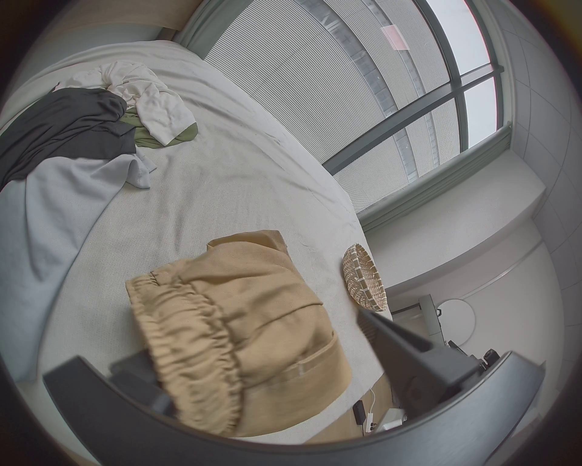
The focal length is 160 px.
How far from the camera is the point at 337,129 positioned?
45.10 inches

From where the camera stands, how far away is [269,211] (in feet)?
1.26

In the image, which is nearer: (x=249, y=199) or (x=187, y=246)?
(x=187, y=246)

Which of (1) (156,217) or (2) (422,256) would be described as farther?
(2) (422,256)

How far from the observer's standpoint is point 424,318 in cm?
135.4

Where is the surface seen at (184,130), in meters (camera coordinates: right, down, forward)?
(-0.226, -0.218, 0.257)

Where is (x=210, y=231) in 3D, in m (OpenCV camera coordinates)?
(-0.130, -0.003, 0.240)

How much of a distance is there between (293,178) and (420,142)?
4.722 ft

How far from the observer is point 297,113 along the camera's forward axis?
3.359 ft

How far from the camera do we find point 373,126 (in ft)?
3.66

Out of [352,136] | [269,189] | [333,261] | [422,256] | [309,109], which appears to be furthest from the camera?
[422,256]

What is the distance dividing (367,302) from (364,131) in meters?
1.39

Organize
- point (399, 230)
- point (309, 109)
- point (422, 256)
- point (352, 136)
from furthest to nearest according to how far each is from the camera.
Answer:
point (399, 230), point (422, 256), point (352, 136), point (309, 109)

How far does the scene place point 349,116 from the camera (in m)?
1.06

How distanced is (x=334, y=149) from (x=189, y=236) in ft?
4.72

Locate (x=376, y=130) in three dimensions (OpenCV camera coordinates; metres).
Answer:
(0.750, -0.879, 1.101)

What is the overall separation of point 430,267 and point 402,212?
2.322 feet

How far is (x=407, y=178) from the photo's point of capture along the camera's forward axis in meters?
1.38

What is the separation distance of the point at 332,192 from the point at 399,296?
1920 millimetres

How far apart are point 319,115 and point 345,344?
140.9 cm

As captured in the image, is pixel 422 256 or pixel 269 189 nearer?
pixel 269 189

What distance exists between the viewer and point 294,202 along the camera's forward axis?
0.51 meters

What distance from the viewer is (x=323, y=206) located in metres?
0.72
